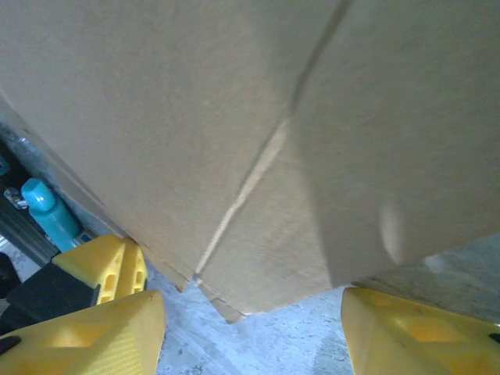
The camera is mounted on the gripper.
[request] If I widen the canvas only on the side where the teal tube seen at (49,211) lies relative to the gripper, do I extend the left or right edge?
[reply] left
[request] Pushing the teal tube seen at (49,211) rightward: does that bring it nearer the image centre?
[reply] yes
